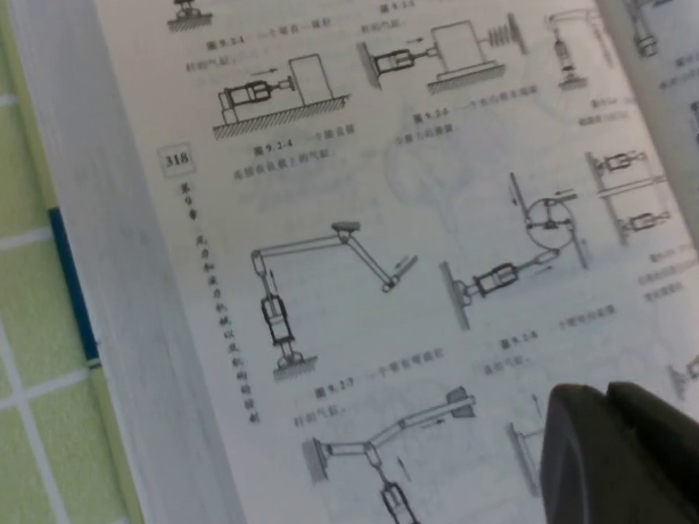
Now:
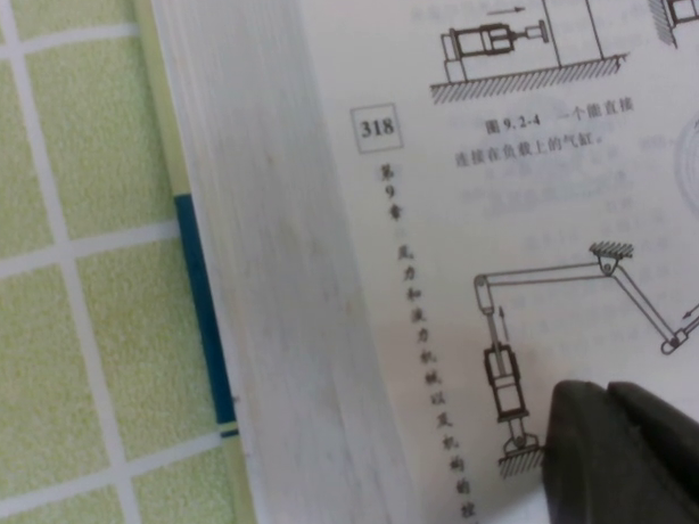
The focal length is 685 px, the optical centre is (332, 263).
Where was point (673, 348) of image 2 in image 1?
[390, 287]
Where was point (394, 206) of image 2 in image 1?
[192, 210]
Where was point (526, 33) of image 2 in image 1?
[279, 85]
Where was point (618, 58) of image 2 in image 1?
[343, 98]
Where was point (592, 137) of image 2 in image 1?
[329, 152]
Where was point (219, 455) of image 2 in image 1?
[89, 383]
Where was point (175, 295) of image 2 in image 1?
[52, 278]
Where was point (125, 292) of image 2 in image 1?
[17, 278]
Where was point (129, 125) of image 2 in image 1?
[13, 165]
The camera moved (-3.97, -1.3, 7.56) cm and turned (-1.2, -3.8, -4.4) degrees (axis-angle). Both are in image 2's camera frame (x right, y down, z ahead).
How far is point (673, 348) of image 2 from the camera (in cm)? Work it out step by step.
Match in image 1: (390, 287)
Lens distortion: small
Without the rotation = (390, 287) rotated by (1.2, 3.8, 4.4) degrees = (435, 279)
Disparity in x = 435 - 673 = -238 px
Pixels from centre = 435 - 332 = 103 px
Depth = (focal length * move right - pixels from centre * move ahead) / disparity = (685 * (-3.97) - 103 * 7.56) / (-238) = (-2719.45 - 778.68) / (-238) = -3498.13 / (-238) = 14.7 cm
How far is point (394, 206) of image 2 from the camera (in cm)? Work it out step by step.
Match in image 1: (192, 210)
Lens distortion: small
Without the rotation = (192, 210) rotated by (1.2, 3.8, 4.4) degrees = (243, 187)
Disparity in x = 243 - 394 = -151 px
Pixels from centre = 243 - 332 = -89 px
Depth = (focal length * move right - pixels from centre * move ahead) / disparity = (685 * (-3.97) - (-89) * 7.56) / (-151) = (-2719.45 - (-672.84)) / (-151) = -2046.61 / (-151) = 13.6 cm
